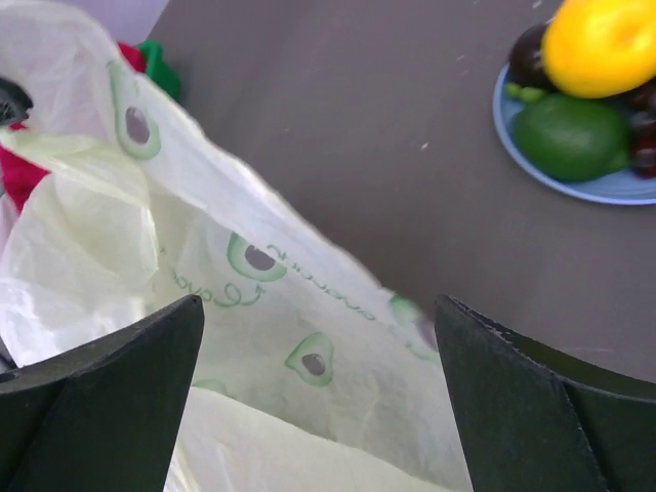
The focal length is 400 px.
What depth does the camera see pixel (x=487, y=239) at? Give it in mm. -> 356 millimetres
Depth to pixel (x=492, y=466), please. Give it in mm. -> 98 millimetres
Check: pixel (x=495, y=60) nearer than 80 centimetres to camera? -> yes
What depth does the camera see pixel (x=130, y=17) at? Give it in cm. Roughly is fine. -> 69 centimetres
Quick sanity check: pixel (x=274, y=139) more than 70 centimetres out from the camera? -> no
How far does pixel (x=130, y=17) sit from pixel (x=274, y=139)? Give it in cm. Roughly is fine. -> 44 centimetres
